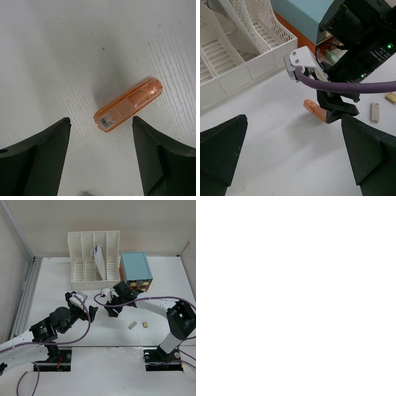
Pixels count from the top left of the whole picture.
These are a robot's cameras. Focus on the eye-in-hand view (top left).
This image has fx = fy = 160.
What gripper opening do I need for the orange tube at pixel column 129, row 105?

23 mm

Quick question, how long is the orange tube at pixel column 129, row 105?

85 mm

